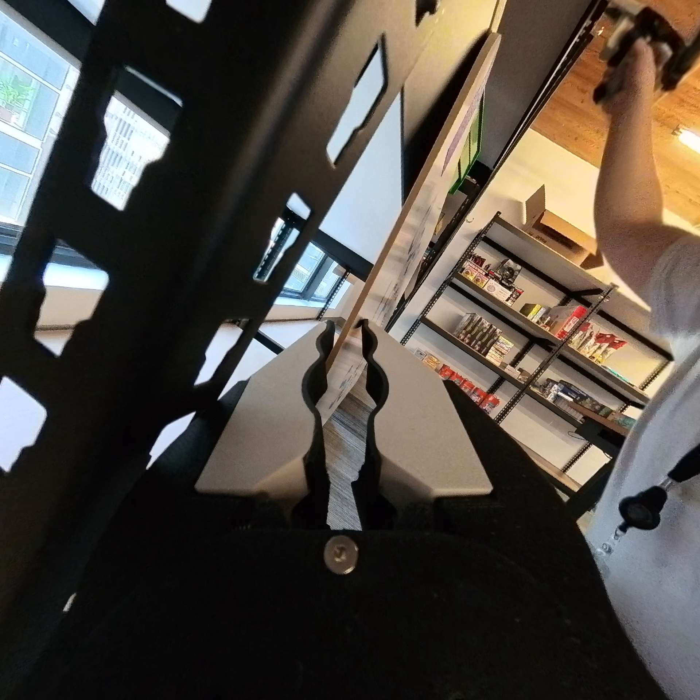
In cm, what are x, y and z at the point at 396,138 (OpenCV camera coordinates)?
(1.6, -7.0, 9.8)

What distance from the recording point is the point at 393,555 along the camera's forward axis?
1.96 inches

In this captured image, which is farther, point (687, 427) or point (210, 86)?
point (687, 427)

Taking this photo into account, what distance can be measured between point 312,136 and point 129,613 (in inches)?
3.26

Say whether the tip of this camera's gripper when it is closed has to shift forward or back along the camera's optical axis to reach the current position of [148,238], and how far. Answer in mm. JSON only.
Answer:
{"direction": "back", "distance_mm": 103}

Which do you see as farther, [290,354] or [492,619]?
[290,354]

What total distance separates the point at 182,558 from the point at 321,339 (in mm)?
80

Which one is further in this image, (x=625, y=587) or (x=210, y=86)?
(x=625, y=587)

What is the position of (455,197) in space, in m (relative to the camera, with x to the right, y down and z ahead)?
(0.433, -0.623, 1.201)

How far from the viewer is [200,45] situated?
1.73 inches

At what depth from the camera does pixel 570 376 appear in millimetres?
3082

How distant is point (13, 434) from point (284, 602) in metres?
0.639

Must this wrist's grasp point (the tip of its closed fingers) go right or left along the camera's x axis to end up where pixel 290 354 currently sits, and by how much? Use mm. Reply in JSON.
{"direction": "left", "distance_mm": 21}

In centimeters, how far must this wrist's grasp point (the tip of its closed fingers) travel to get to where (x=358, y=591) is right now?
11.9

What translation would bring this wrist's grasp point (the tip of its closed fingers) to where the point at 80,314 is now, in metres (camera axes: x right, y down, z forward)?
(-0.653, -0.072, 0.558)

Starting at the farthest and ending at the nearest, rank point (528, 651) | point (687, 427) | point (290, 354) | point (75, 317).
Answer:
point (75, 317) → point (687, 427) → point (290, 354) → point (528, 651)

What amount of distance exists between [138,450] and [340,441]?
3.854 ft

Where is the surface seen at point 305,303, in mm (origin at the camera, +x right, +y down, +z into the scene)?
(-350, -367, 2299)

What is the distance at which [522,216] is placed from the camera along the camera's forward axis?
10.577 ft

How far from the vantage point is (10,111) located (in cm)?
52.9

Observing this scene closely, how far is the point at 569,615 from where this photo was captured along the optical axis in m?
0.046

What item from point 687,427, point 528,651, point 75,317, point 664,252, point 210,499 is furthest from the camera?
point 75,317

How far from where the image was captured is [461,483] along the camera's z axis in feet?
0.214

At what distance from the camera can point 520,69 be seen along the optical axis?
0.667 meters

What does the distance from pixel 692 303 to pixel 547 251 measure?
271.5cm

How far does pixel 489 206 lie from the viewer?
326.6cm

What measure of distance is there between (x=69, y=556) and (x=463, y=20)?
0.166 meters
